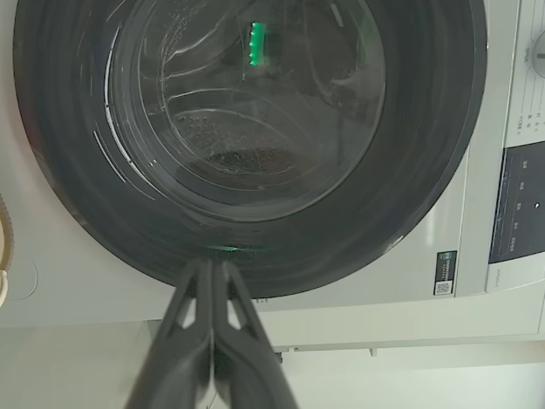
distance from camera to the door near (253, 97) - 49.8 cm
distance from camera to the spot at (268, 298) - 53.3 cm
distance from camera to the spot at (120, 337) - 115.0 cm
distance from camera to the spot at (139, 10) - 43.2 cm
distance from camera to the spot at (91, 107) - 44.1 cm
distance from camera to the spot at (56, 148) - 43.6 cm
